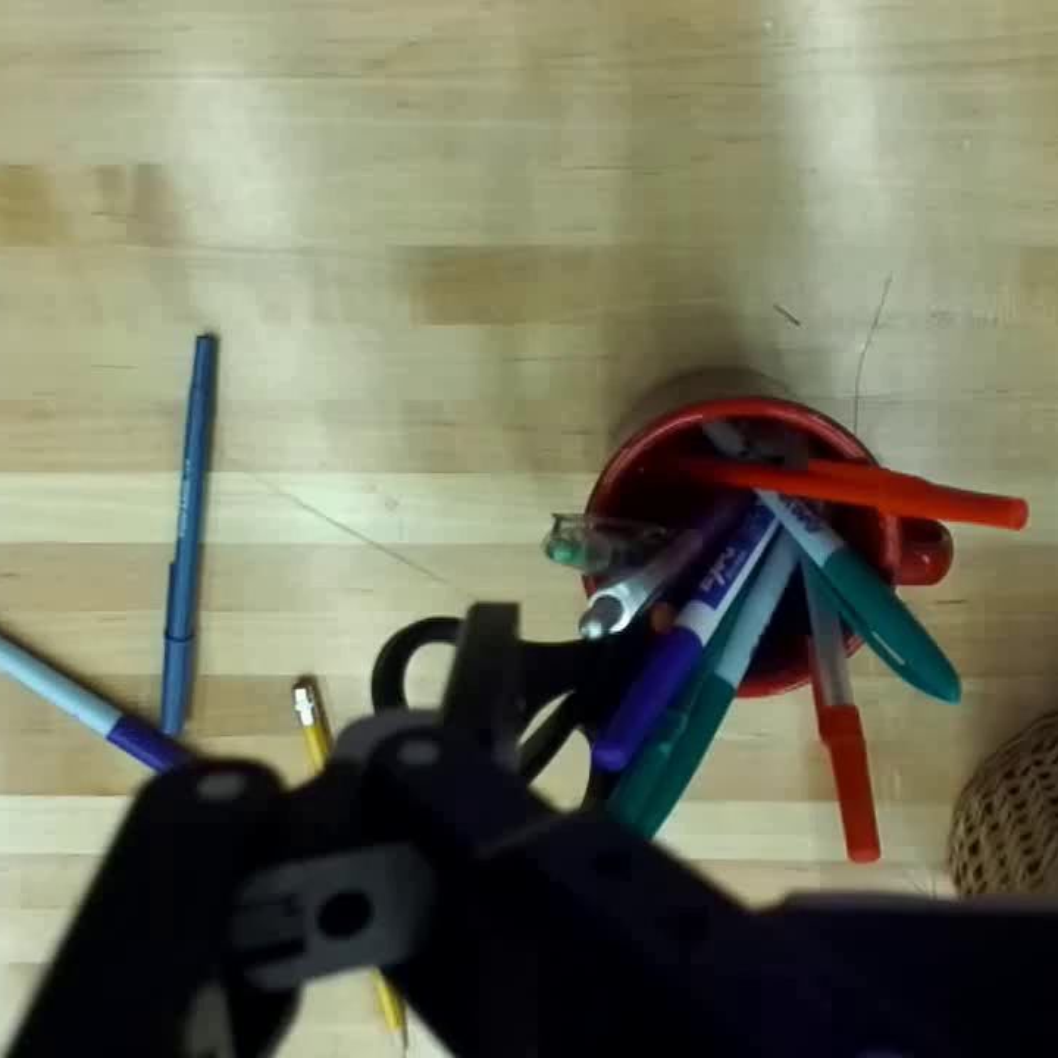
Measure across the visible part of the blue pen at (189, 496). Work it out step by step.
Actual size ≈ 15.0 cm
Endpoints: (172, 734), (202, 335)
Apparent size = √((202 − 172)² + (734 − 335)²) = 400 px
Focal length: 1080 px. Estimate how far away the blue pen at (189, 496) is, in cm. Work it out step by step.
Distance from the camera = focal length × actual size / apparent size = 1080 × 15.0 / 400 = 40.5 cm
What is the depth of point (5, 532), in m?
0.392
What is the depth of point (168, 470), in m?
0.385
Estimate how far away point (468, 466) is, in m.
0.382
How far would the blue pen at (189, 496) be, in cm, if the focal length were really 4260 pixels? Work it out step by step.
Distance from the camera = focal length × actual size / apparent size = 4260 × 15.0 / 400 = 159.8 cm
